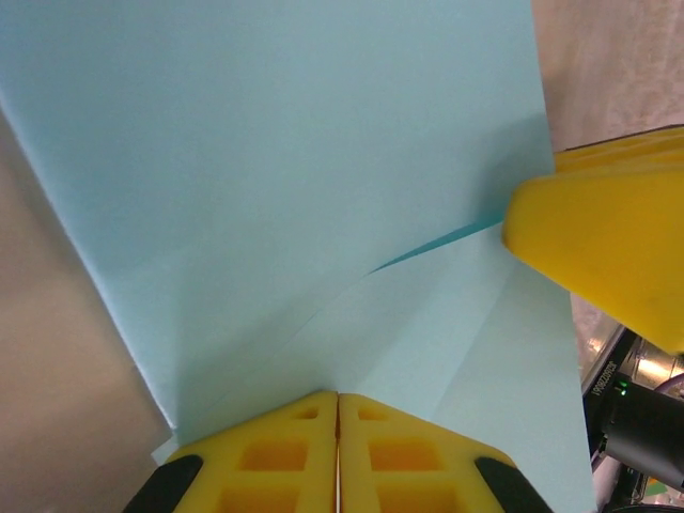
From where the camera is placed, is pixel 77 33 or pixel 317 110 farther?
pixel 317 110

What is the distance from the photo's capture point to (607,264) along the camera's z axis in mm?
77

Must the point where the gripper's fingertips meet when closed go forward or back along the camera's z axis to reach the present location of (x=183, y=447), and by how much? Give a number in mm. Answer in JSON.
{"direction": "back", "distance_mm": 26}

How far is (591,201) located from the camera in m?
0.08

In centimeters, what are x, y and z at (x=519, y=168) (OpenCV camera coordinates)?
(4.6, -2.3, 10.4)

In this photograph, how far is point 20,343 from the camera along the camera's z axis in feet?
0.16

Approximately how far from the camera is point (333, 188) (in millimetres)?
75

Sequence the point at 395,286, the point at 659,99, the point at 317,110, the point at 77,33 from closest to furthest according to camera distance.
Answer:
the point at 77,33
the point at 317,110
the point at 395,286
the point at 659,99

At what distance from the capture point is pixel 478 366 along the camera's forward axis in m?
0.12

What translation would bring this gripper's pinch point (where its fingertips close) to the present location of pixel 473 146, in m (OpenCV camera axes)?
(0.031, -0.060, 0.001)

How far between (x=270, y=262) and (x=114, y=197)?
0.03m

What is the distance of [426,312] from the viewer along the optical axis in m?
0.10

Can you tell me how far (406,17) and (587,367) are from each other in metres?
0.33

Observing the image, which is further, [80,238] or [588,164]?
[588,164]

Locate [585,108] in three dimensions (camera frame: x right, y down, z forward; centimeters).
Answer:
(9.5, -5.8, 15.9)

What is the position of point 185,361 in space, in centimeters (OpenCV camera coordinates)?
(-2.3, 1.6, 6.4)

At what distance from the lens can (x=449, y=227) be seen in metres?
0.10

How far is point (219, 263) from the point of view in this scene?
0.06m

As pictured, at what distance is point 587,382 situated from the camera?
0.33m

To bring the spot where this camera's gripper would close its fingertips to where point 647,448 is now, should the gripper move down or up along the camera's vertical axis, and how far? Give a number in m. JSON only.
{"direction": "down", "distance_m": 0.104}

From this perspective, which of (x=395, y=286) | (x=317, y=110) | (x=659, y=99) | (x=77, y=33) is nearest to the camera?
(x=77, y=33)

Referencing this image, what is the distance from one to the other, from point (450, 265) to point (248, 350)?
0.05 m

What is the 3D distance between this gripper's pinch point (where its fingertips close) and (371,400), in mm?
12

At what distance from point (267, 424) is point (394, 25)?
75mm

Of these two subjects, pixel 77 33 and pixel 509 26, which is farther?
pixel 509 26

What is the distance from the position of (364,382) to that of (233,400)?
0.106ft

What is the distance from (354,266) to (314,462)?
3.6 centimetres
